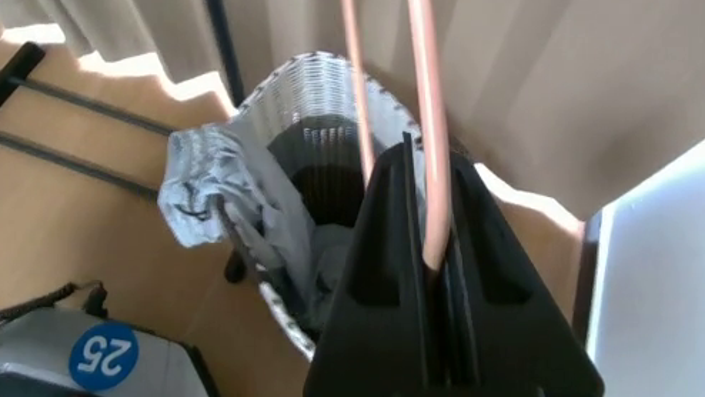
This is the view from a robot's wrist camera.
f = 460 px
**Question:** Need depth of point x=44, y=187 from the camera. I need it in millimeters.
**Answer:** Somewhere near 1072 mm.

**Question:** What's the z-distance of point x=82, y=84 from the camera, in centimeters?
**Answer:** It's about 117 cm away.

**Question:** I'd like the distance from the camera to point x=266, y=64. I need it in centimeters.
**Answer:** It's about 106 cm away.

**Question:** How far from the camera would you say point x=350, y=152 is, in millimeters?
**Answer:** 932 mm or so.

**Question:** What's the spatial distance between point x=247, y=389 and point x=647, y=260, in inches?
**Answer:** That's roughly 32 in.

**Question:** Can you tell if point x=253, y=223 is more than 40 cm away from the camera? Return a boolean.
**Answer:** True

